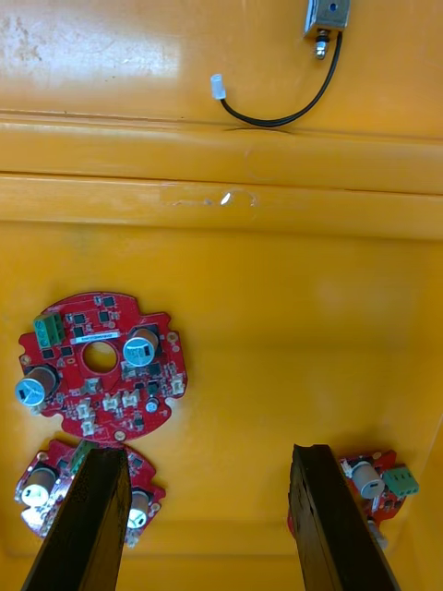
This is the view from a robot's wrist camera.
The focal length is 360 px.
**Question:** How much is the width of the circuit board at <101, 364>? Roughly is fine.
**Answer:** It measures about 9 centimetres.

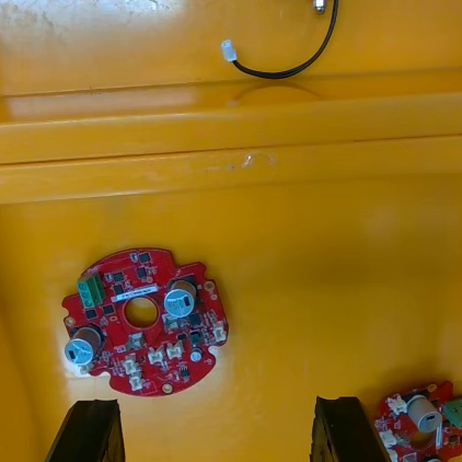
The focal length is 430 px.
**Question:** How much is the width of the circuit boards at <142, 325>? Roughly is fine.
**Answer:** It measures about 9 centimetres.

